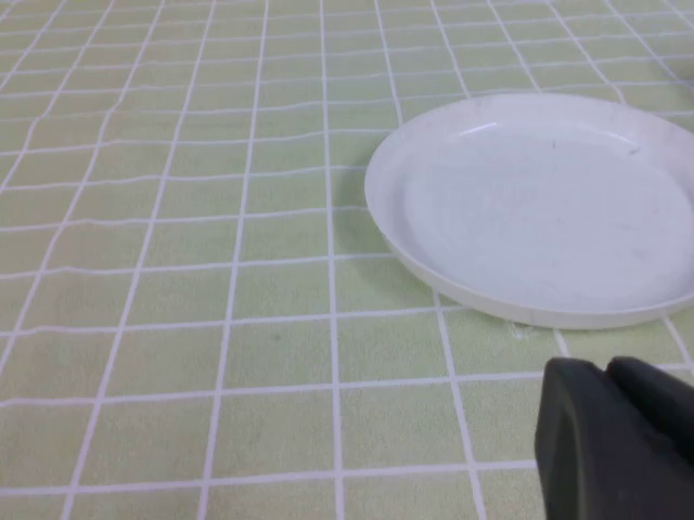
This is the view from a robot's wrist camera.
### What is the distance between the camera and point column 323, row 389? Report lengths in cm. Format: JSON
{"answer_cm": 27.1}

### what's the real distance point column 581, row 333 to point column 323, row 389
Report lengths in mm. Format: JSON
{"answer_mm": 114}

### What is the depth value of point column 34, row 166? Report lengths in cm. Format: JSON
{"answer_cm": 41.3}

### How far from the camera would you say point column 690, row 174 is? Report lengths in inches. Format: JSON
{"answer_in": 14.1}

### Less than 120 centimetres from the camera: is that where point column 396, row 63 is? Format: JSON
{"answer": true}

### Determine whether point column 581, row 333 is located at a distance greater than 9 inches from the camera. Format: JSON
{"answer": true}

